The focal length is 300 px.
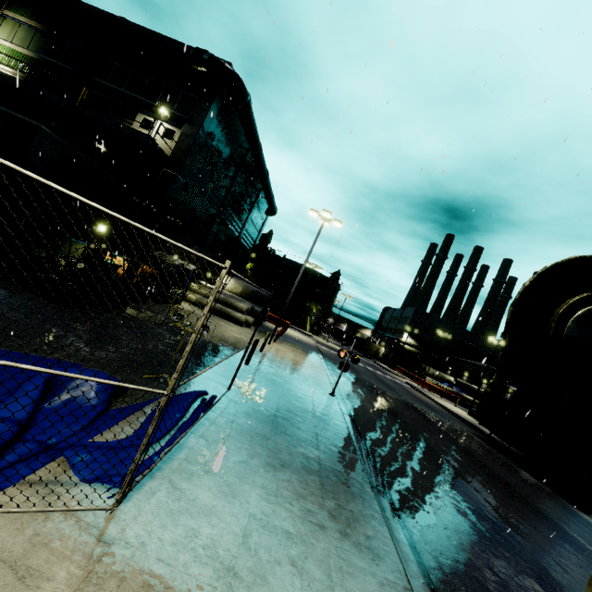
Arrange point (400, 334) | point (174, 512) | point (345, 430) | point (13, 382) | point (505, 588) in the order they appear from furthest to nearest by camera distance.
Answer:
point (400, 334), point (345, 430), point (505, 588), point (13, 382), point (174, 512)

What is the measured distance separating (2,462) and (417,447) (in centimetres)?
1337

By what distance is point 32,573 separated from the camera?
246cm

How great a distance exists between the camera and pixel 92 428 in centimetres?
462

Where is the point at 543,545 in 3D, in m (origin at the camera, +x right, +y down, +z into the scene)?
(6.97, 7.03, 8.34)

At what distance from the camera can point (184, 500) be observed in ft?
12.8

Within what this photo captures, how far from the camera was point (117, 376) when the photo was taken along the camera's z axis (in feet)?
22.2

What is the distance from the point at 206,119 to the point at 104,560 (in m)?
20.5

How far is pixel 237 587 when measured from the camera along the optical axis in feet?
10.2

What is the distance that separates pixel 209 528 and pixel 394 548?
3.21m

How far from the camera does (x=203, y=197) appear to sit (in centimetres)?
2212

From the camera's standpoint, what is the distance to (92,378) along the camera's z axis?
9.71 ft

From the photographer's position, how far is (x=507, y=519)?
29.7ft

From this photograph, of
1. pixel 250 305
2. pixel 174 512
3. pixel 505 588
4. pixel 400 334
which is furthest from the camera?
pixel 400 334

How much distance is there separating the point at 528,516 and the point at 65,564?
13.6m

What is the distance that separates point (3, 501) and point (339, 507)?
4704 mm

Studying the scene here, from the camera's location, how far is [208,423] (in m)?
6.20

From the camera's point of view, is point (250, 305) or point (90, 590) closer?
point (90, 590)

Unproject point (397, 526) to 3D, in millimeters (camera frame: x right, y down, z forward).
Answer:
(1870, 4261, 5465)

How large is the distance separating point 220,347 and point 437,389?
147 feet

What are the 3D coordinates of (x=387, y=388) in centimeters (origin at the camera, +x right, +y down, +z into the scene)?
(859, 876, 2789)

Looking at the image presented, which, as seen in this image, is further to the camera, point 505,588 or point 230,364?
point 230,364

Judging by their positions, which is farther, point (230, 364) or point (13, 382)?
point (230, 364)
